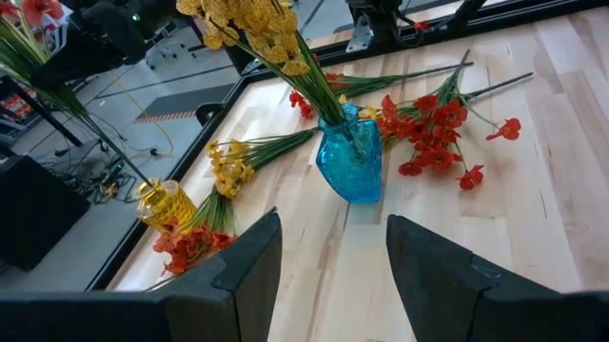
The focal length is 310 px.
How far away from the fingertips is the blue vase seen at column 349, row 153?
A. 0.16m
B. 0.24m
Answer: B. 0.24m
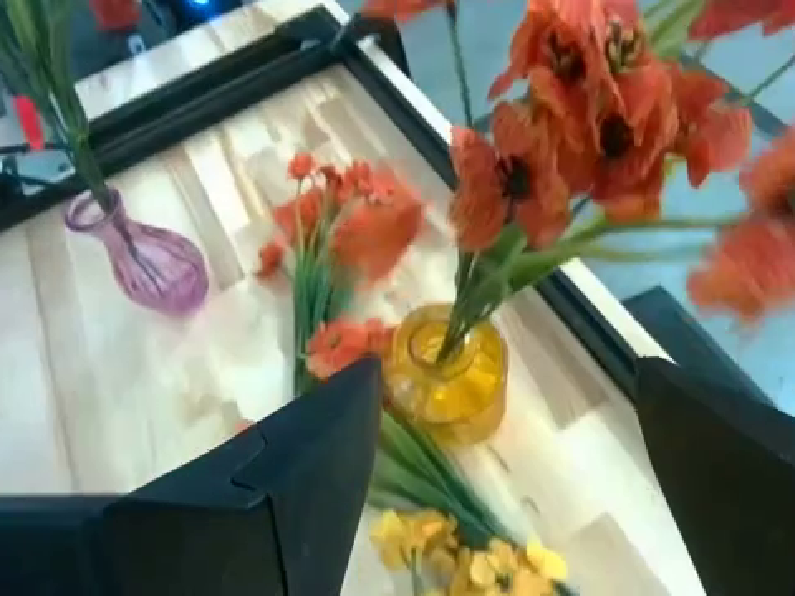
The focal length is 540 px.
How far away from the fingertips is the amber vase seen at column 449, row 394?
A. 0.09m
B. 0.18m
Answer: B. 0.18m
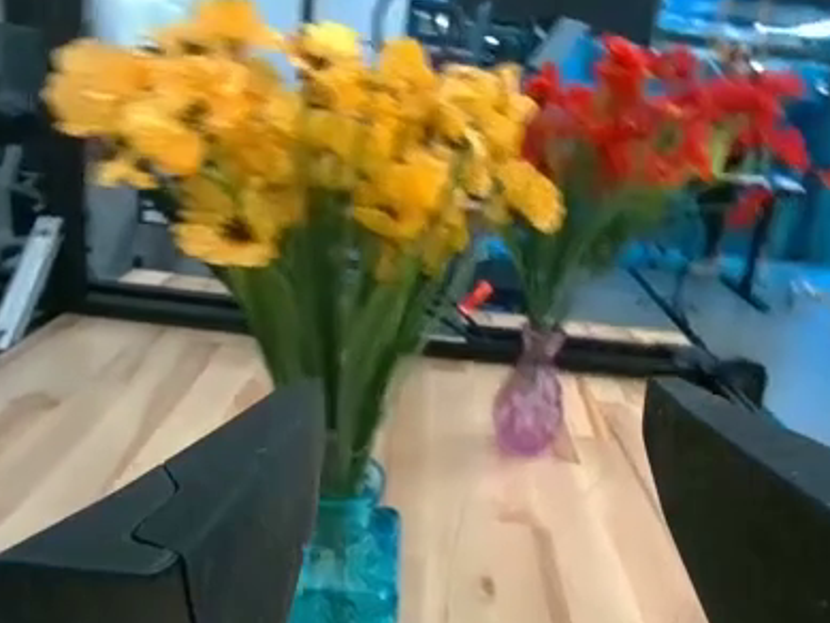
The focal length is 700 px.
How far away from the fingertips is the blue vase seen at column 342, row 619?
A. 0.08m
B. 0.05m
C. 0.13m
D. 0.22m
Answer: D. 0.22m
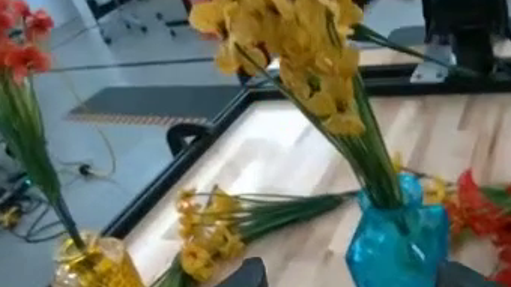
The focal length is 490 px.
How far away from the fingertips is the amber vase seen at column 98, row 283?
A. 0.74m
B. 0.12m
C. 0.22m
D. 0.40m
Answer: D. 0.40m
